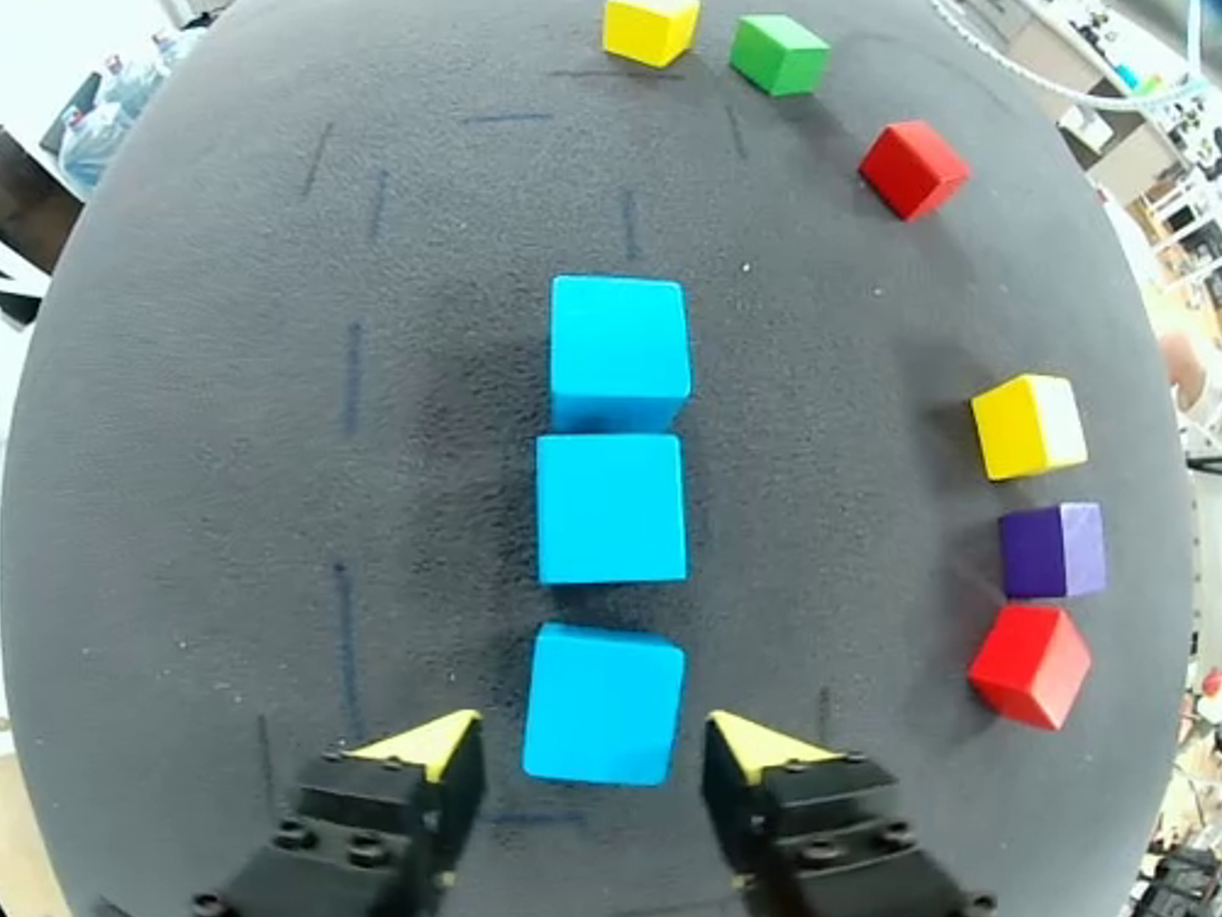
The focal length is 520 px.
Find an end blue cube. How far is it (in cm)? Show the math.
Location: (606, 701)
Edge pixels: (527, 700), (680, 714)
Size in pixels = sqrt((680 - 527)^2 + (714 - 700)^2) = 154 px
Real size: about 3.1 cm
Distance from the camera = focal length * real size / size in pixels = 520 * 3.1 / 154 = 10.5 cm
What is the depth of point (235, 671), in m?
0.122
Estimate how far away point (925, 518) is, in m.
0.138
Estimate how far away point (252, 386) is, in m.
0.131
